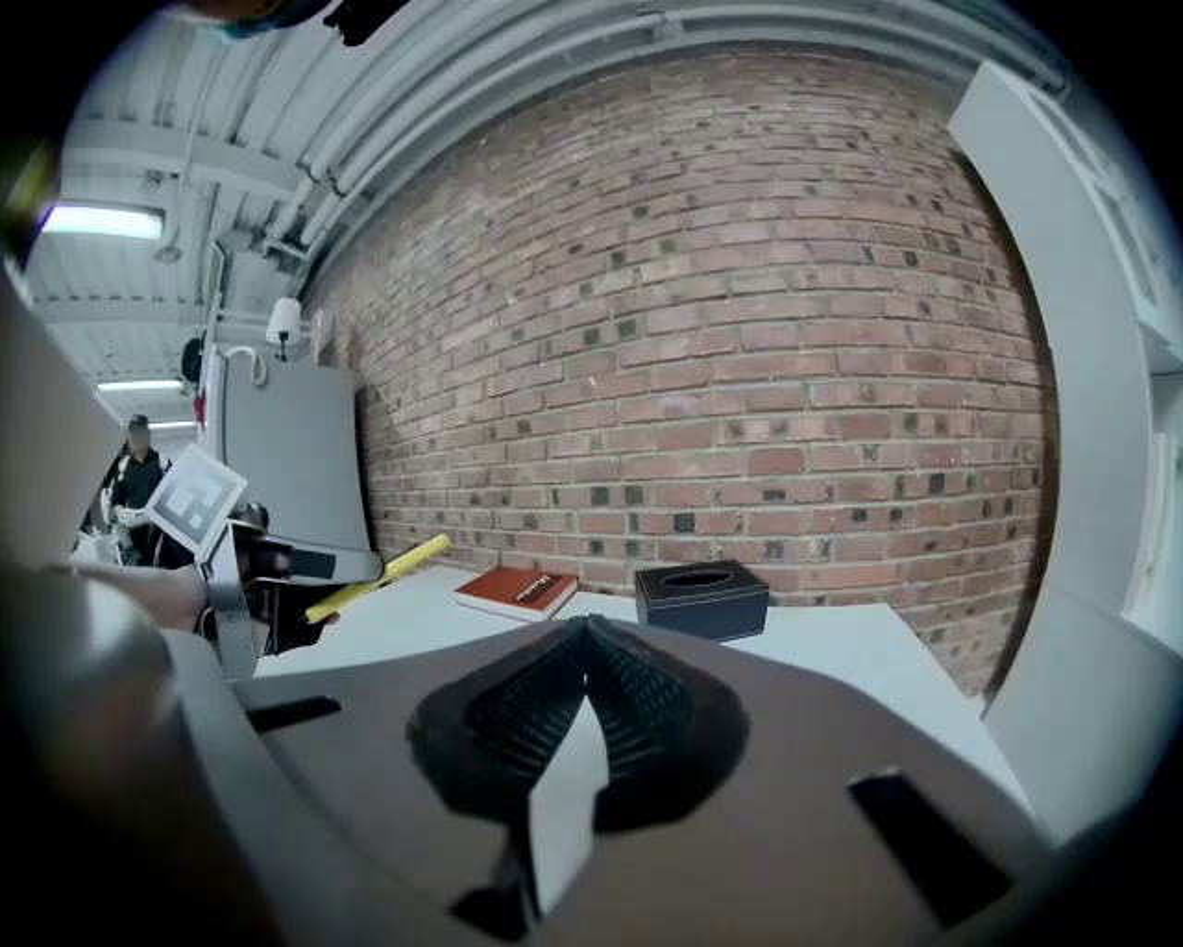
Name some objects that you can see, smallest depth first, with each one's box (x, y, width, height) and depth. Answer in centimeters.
- black tissue box: [636, 560, 133, 82], 38.0 cm
- red book: [455, 566, 122, 55], 56.6 cm

